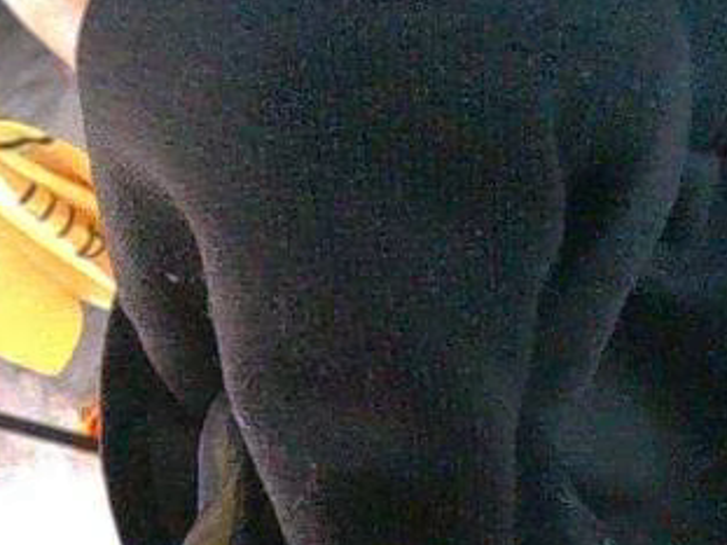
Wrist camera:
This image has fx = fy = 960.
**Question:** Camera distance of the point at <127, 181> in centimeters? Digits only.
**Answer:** 6.7

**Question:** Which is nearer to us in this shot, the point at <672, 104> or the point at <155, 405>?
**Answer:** point at <672, 104>

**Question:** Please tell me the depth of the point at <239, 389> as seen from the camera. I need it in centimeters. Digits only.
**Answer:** 6.1

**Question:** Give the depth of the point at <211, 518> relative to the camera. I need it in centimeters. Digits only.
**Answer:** 6.7

